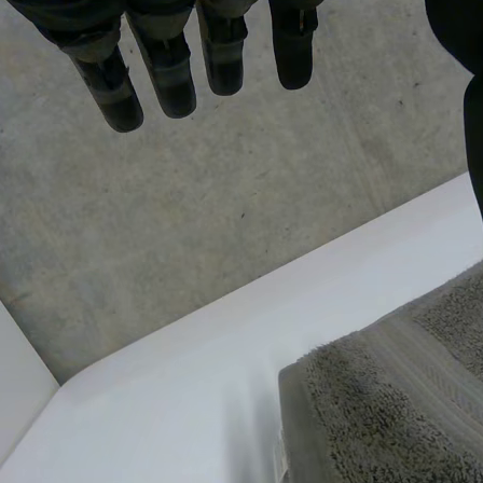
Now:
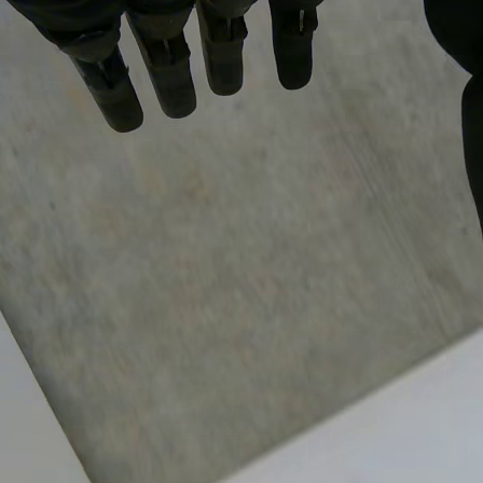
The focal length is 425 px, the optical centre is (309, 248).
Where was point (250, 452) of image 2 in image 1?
[182, 307]
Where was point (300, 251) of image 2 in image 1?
[233, 111]
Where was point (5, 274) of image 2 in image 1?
out of view
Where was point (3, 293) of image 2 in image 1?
out of view
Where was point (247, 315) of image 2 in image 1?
[177, 174]
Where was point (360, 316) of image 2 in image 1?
[293, 182]
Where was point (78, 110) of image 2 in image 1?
out of view
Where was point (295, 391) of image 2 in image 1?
[227, 252]
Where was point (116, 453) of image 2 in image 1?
[46, 305]
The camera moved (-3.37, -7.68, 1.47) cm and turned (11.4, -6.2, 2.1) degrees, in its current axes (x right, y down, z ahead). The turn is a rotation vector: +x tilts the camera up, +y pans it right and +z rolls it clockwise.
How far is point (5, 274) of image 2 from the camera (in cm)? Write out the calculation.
Match in image 1: out of view, so can't triangulate
Depth by eye ≈ 60.1 cm
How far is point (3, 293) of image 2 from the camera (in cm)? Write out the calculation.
Match in image 1: out of view, so can't triangulate
Depth by eye ≈ 59.9 cm
